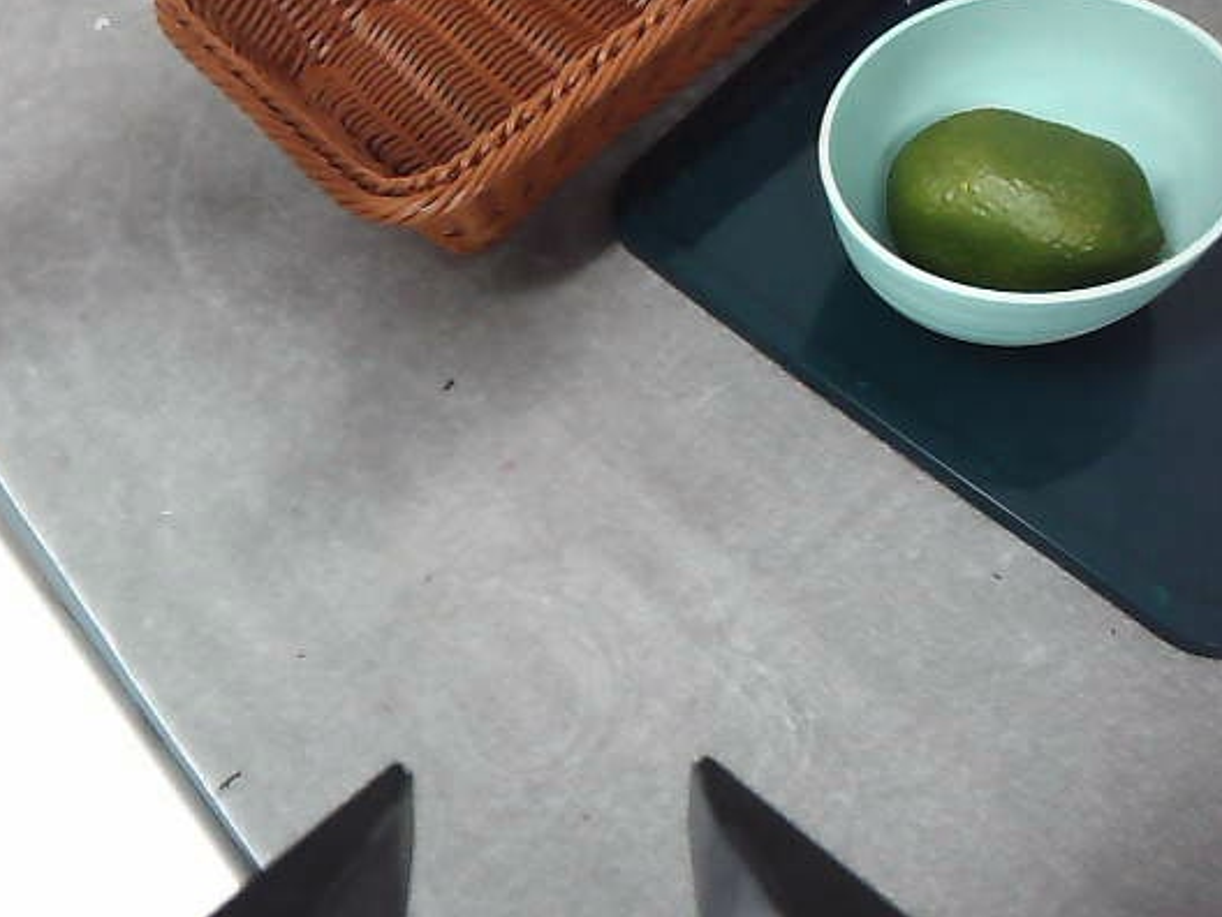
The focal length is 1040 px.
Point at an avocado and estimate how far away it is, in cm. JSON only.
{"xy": [1019, 200], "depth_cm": 30.3}
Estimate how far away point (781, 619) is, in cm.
32.3
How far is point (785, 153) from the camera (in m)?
0.390
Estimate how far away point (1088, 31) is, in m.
0.323
